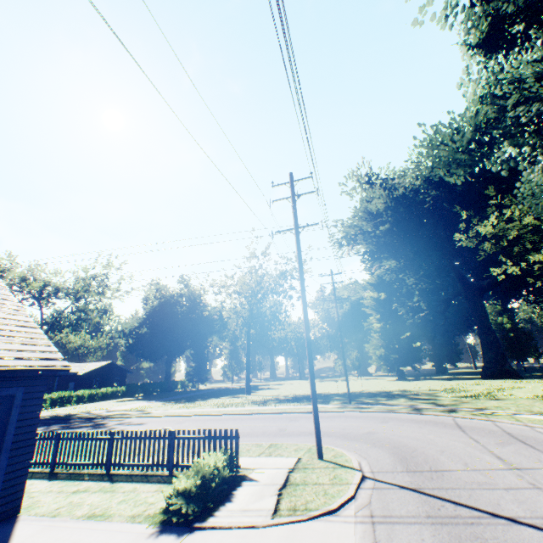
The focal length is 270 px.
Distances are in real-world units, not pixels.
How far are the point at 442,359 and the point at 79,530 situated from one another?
8011 centimetres

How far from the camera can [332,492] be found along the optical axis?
6707 millimetres

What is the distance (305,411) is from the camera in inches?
779

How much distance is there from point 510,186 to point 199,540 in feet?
134

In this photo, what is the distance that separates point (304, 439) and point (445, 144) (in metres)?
21.4

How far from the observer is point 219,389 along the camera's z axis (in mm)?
55062

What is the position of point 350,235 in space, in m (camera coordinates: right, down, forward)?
(11.87, -5.40, 40.62)

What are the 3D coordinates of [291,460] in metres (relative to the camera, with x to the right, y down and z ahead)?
(0.68, 6.45, 9.28)

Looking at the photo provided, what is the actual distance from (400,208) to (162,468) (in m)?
38.6

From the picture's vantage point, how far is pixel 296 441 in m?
12.0

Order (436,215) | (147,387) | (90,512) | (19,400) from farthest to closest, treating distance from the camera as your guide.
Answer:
(147,387) → (436,215) → (19,400) → (90,512)

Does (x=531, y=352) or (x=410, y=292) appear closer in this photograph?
(x=410, y=292)

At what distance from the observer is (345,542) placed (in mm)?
4883

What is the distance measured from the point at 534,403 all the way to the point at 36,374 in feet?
83.1

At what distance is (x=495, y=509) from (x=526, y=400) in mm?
17839

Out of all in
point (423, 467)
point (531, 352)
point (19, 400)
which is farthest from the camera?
point (531, 352)

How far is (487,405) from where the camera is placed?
1712cm

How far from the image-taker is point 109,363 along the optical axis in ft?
177

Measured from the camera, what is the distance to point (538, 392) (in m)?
22.4

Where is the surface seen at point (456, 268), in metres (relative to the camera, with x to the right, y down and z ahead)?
(25.85, -0.42, 38.03)

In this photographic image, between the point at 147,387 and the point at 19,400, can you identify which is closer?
the point at 19,400

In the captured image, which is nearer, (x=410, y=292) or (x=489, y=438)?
(x=489, y=438)

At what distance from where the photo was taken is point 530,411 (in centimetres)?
1455
